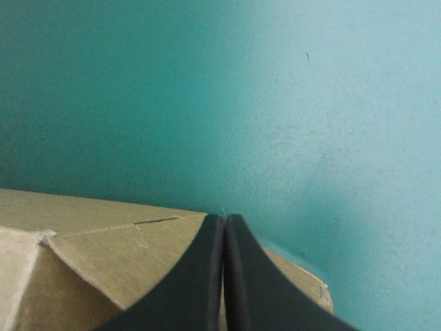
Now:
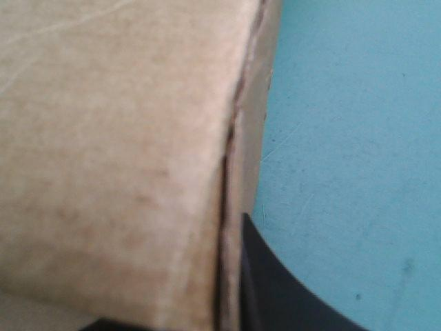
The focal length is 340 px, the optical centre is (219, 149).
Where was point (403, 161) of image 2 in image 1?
[319, 135]
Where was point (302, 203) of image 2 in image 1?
[249, 195]
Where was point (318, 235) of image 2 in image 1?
[266, 216]
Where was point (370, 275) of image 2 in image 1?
[309, 235]
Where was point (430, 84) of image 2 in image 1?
[331, 55]
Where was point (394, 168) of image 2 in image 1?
[313, 144]
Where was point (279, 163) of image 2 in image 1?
[224, 167]
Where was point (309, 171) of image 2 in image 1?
[248, 167]
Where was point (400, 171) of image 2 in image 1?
[318, 145]
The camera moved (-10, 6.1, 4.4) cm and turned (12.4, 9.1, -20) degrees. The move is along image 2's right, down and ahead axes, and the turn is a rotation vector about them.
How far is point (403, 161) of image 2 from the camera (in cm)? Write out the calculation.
In image 1: (319, 135)
Lens distortion: small
Without the rotation = (319, 135) rotated by (-12.4, -9.1, 20) degrees = (251, 233)
Disparity in x = 251 - 403 = -152 px
Pixels from centre = 251 - 219 = 32 px
Depth = (focal length · move right - pixels from centre · move ahead) / disparity = (340 · (-10) - 32 · 4.4) / (-152) = (-3400 - 140.8) / (-152) = -3540.8 / (-152) = 23.3 cm
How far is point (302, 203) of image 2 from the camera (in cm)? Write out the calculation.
In image 1: (249, 195)
Lens distortion: small
Without the rotation = (249, 195) rotated by (-12.4, -9.1, 20) degrees = (164, 271)
Disparity in x = 164 - 302 = -138 px
Pixels from centre = 164 - 219 = -55 px
Depth = (focal length · move right - pixels from centre · move ahead) / disparity = (340 · (-10) - (-55) · 4.4) / (-138) = (-3400 - (-242)) / (-138) = -3158 / (-138) = 22.9 cm
